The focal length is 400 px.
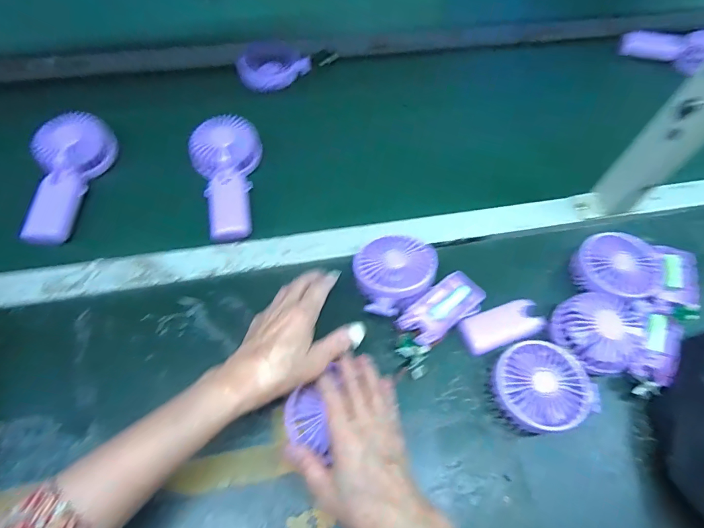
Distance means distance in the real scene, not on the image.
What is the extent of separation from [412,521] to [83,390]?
1.144 ft

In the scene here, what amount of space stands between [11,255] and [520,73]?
1426 millimetres

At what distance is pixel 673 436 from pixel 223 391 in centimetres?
42.8

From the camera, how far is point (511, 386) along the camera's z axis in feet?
1.302

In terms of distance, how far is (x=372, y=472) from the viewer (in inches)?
12.27

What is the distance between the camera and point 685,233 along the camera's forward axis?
0.562 meters

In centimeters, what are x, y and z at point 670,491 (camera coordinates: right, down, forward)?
(31.0, 22.2, 38.8)

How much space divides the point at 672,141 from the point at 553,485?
1.265 feet

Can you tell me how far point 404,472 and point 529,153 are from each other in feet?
2.177

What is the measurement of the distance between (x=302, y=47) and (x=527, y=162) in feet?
1.540

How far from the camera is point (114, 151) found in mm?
579

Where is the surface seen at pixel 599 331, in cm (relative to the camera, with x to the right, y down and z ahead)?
(26.3, 7.1, 42.3)

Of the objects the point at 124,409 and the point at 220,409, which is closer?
the point at 220,409

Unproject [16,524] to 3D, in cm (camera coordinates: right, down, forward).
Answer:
(-21.4, 16.7, 26.0)

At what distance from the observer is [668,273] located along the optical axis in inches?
19.94

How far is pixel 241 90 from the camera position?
78.8 cm

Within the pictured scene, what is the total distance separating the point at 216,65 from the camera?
2.538 feet

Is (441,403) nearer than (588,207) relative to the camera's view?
Yes

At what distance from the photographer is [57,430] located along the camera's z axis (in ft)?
1.305

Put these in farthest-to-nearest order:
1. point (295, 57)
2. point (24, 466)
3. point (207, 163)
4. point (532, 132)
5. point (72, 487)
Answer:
1. point (532, 132)
2. point (295, 57)
3. point (207, 163)
4. point (24, 466)
5. point (72, 487)

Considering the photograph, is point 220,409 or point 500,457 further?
point 500,457

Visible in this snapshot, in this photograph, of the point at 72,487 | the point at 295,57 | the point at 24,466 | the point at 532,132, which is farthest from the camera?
the point at 532,132

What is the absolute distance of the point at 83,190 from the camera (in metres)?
0.542
